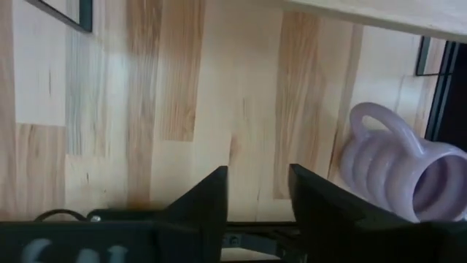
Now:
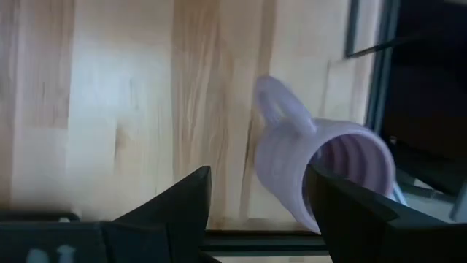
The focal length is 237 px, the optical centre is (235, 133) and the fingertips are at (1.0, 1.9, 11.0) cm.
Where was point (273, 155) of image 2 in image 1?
[375, 165]
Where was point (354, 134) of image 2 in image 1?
[452, 155]
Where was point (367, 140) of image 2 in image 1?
[459, 159]
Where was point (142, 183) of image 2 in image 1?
[249, 183]
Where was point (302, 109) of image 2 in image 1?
[410, 134]
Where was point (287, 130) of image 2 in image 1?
[390, 147]
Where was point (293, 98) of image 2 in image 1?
[402, 124]
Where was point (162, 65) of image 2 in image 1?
[268, 85]
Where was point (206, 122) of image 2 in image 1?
[301, 131]
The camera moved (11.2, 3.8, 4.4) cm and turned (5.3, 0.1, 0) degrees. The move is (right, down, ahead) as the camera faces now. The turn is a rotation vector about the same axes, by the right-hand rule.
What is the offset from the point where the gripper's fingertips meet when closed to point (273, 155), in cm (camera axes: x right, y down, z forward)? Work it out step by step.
In image 1: (375, 165)
Lens distortion: small
Without the rotation = (375, 165) rotated by (-5.3, -0.1, 0) degrees = (377, 188)
Shift in x = 377 - 273 = 104 px
Pixels from centre = 377 - 235 = 142 px
Depth = (focal length * move right - pixels from centre * move ahead) / shift = (237 * 11.2 - 142 * 4.4) / 104 = (2654.4 - 624.8) / 104 = 2029.6 / 104 = 19.5 cm
Right of the camera = (x - centre x) * depth / focal length = (273 - 235) * 19.5 / 237 = 3.1 cm
Down from the camera = (y - centre y) * depth / focal length = (155 - 133) * 19.5 / 237 = 1.8 cm
From the fingertips = (right, down, depth) - fingertips = (3.1, 1.8, 19.5) - (1.0, 1.9, 11.0) = (2.1, -0.1, 8.5) cm
Would closing now pinch that exact spot? no
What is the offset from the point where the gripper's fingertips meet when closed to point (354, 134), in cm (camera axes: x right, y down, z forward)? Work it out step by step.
In image 1: (452, 155)
Lens distortion: small
Without the rotation = (452, 155) rotated by (-5.3, -0.1, 0) degrees = (454, 177)
Shift in x = 454 - 354 = 100 px
Pixels from centre = 454 - 235 = 219 px
Depth = (focal length * move right - pixels from centre * move ahead) / shift = (237 * 11.2 - 219 * 4.4) / 100 = (2654.4 - 963.6) / 100 = 1690.8 / 100 = 16.9 cm
Right of the camera = (x - centre x) * depth / focal length = (354 - 235) * 16.9 / 237 = 8.5 cm
Down from the camera = (y - centre y) * depth / focal length = (134 - 133) * 16.9 / 237 = 0.1 cm
From the fingertips = (right, down, depth) - fingertips = (8.5, 0.1, 16.9) - (1.0, 1.9, 11.0) = (7.5, -1.8, 5.9) cm
Would closing now pinch that exact spot? no
